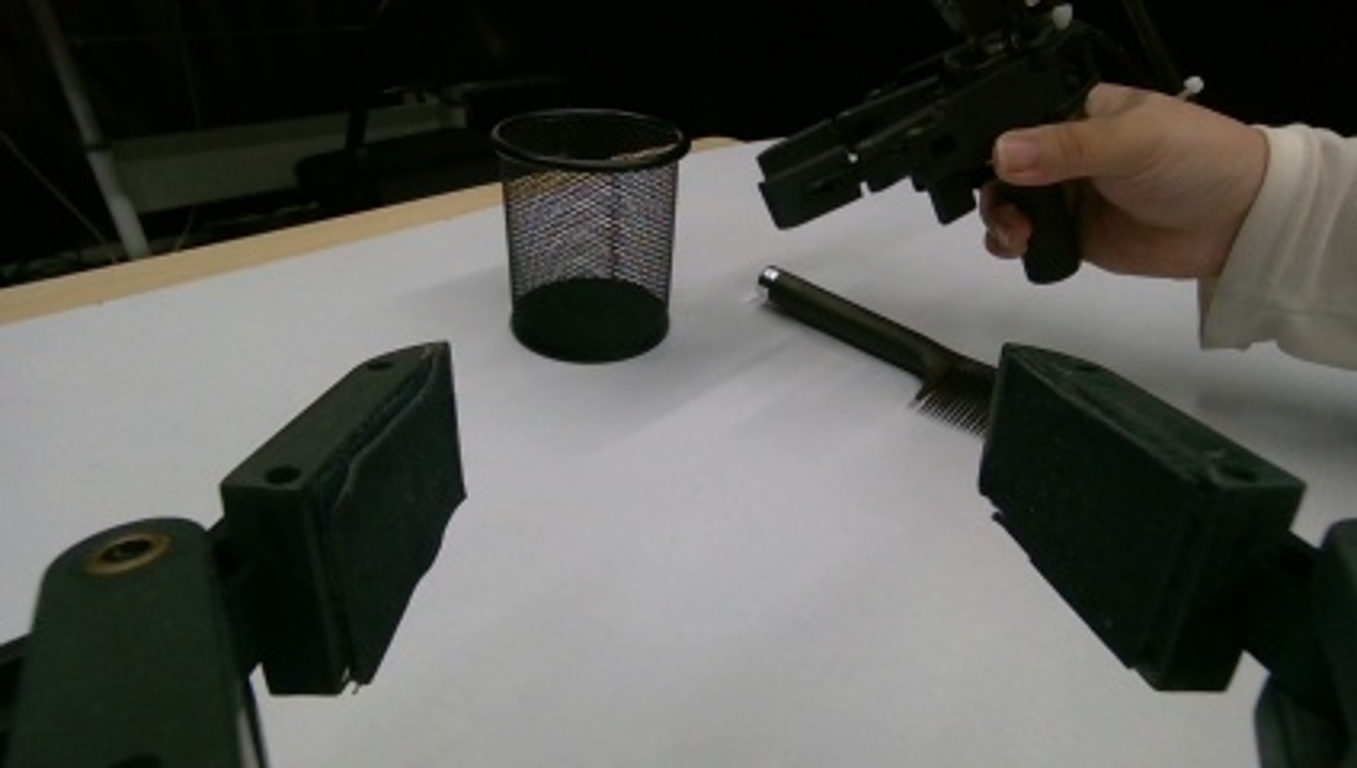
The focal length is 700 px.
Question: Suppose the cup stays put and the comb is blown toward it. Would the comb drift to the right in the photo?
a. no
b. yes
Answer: a

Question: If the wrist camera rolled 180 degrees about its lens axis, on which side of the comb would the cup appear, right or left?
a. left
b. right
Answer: b

